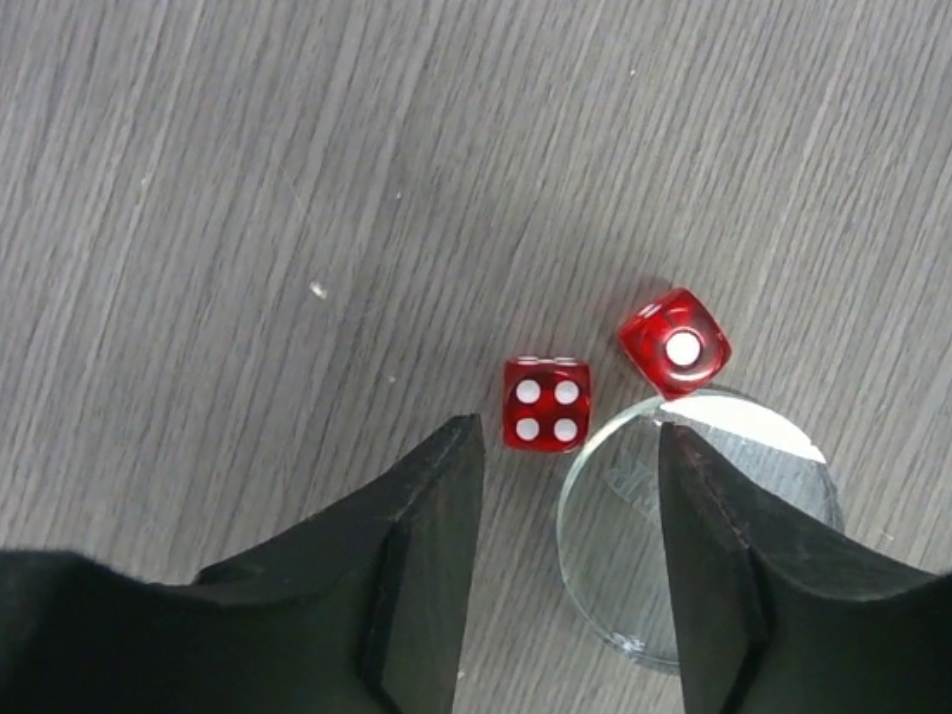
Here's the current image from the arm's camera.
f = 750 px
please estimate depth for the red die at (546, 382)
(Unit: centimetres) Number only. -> 15
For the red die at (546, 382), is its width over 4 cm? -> no
